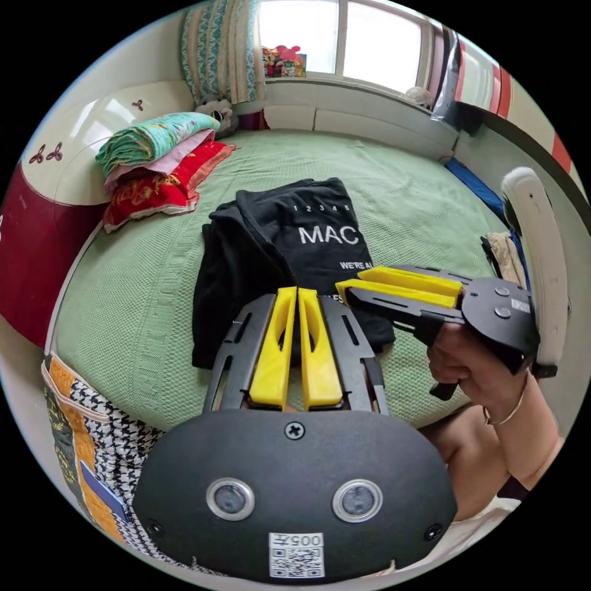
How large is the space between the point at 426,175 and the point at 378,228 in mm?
857

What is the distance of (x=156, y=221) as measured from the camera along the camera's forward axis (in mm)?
403

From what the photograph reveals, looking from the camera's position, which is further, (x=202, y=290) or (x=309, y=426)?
(x=202, y=290)

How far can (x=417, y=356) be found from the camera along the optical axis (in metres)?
0.260

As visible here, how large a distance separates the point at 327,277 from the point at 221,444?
0.863 ft

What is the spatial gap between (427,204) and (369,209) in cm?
31.9

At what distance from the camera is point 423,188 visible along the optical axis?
57.0cm

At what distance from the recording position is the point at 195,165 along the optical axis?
0.482 meters

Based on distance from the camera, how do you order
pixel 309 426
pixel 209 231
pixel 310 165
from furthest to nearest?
pixel 310 165, pixel 209 231, pixel 309 426

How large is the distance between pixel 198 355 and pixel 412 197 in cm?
78.4

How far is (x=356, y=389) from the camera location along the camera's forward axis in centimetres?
6.5

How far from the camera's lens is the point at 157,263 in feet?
1.052

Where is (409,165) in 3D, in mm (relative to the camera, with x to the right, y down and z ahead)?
(697, -848, 748)

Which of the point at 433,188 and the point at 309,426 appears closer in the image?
the point at 309,426

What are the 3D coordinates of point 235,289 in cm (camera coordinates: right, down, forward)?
(-8.9, -1.6, 23.7)

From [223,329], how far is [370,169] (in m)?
0.847

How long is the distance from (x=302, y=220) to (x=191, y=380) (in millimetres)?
349

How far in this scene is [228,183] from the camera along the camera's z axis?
0.498m

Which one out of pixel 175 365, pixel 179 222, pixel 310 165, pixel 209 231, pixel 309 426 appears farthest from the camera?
pixel 310 165

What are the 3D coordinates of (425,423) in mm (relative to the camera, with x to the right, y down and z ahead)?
(252, 245, 234)

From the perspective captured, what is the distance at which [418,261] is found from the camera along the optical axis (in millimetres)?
350

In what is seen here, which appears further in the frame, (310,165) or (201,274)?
(310,165)

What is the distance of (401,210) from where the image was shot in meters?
0.439
